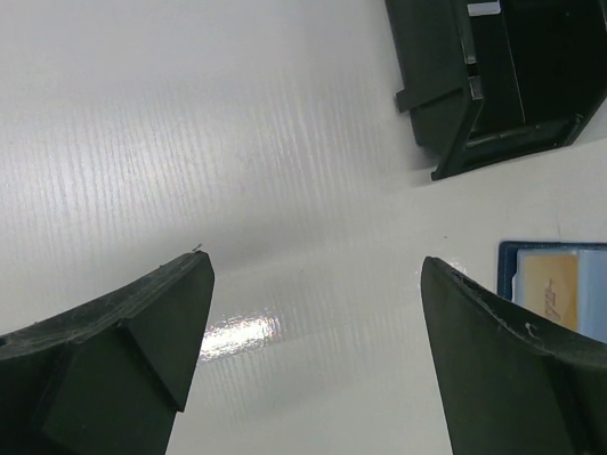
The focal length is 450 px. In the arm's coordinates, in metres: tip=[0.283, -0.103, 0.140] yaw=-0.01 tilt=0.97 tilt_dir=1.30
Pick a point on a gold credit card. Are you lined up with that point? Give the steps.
Gold credit card: pixel (548, 274)
Spot straight below the gripper: (249, 244)
Gap right in the picture: about 0.229 m
Gap up in the picture: about -0.024 m
Picture right, in the arm's axes = (cos(yaw), sin(yaw)) = (cos(-0.01), sin(-0.01)) = (1.000, -0.010)
Picture up, in the arm's axes = (-sin(yaw), cos(yaw)) = (0.010, 1.000)
Move = gap right * picture right + gap up * picture up = 0.229 * (1.000, -0.010) + (-0.024) * (0.010, 1.000) = (0.229, -0.026) m
Goal = tip + move = (0.283, -0.103) + (0.229, -0.026) = (0.512, -0.129) m
Distance to move = sqrt(0.229^2 + (-0.026)^2) = 0.230 m
Lined up (within 0.02 m)? 0.230 >= 0.02, so no
